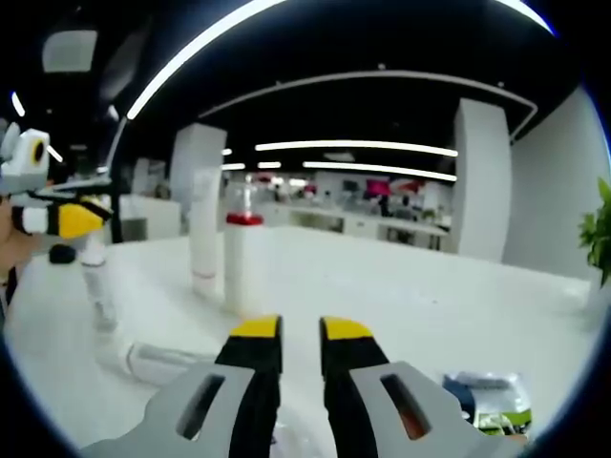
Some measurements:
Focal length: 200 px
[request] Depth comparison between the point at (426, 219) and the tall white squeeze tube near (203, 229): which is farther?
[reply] I'd go with the point at (426, 219).
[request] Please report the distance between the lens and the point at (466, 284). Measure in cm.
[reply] 37.4 centimetres from the camera.
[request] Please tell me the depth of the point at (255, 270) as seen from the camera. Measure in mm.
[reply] It's 233 millimetres away.
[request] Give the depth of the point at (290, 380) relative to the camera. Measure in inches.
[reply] The camera is 5.6 inches from the point at (290, 380).
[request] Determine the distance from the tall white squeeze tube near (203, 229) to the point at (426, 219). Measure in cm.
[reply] Approximately 481.8 centimetres.
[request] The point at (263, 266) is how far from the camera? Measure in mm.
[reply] Its depth is about 241 millimetres.
